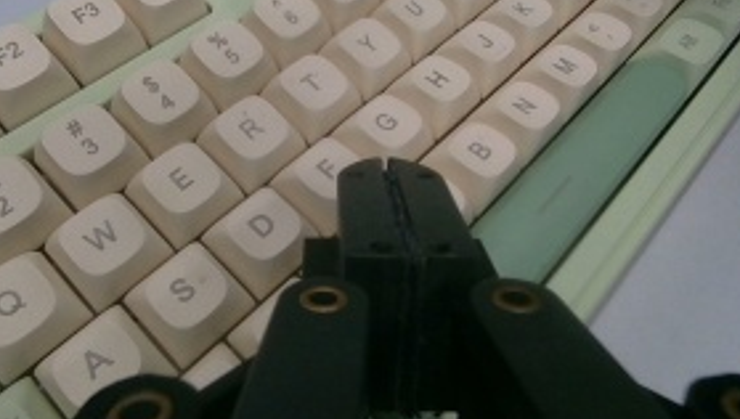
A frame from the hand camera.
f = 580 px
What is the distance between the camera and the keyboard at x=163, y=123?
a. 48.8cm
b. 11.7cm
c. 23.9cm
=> b
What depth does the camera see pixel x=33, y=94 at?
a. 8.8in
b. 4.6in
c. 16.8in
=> b
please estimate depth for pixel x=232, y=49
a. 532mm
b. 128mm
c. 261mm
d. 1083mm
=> b
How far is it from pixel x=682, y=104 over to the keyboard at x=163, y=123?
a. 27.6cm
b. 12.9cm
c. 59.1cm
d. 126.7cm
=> b
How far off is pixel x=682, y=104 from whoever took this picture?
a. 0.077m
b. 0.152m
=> b
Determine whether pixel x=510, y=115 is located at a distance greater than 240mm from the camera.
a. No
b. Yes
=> a
